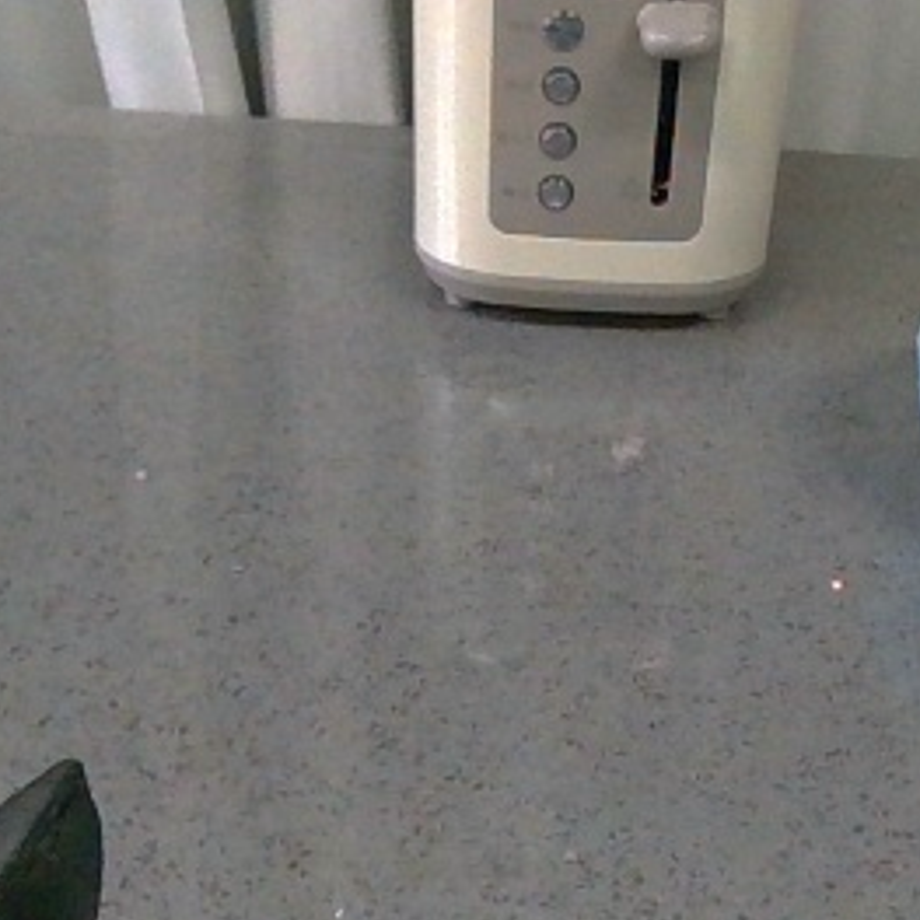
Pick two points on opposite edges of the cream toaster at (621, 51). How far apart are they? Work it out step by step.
Physical size ≈ 14.1 cm
Opposite edges: (417, 43), (787, 58)
Apparent size = sqrt((787 - 417)^2 + (58 - 43)^2) = 370 px
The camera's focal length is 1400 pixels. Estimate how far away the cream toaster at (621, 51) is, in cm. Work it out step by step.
Distance = focal length * physical size / apparent size = 1400 * 14.1 / 370 = 53.4 cm
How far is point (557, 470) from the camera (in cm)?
49.1
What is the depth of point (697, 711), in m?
0.385
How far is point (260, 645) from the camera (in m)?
0.405
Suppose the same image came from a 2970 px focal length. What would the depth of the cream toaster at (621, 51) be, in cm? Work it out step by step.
Distance = focal length * physical size / apparent size = 2970 * 14.1 / 370 = 113.2 cm
